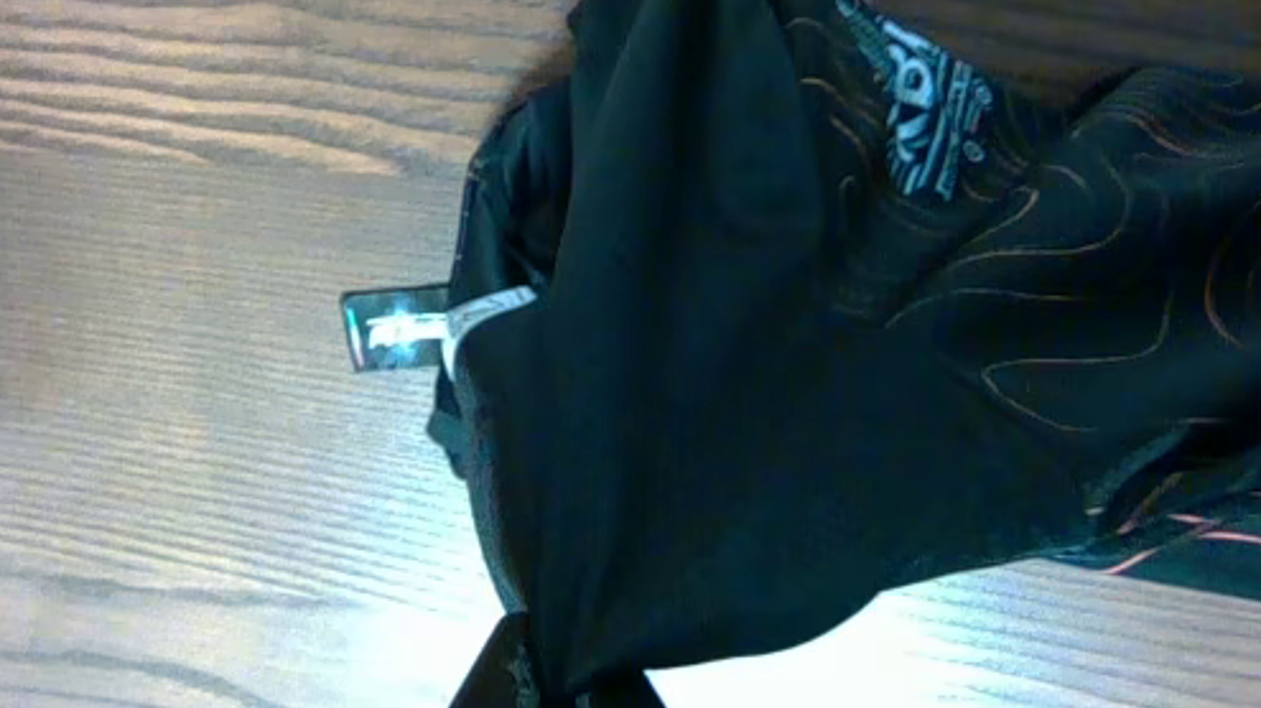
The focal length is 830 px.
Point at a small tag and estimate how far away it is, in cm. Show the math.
Position in the image: (393, 319)
Edge pixels: (393, 289), (399, 367)
Size in the image = sqrt((399 - 393)**2 + (367 - 289)**2) = 78 px
Physical size ~ 3.0 cm
Depth = focal length * physical size / size in the image = 830 * 3.0 / 78 = 31.9 cm
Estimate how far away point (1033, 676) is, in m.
0.307
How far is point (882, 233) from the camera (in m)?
0.257
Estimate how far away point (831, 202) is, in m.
0.252
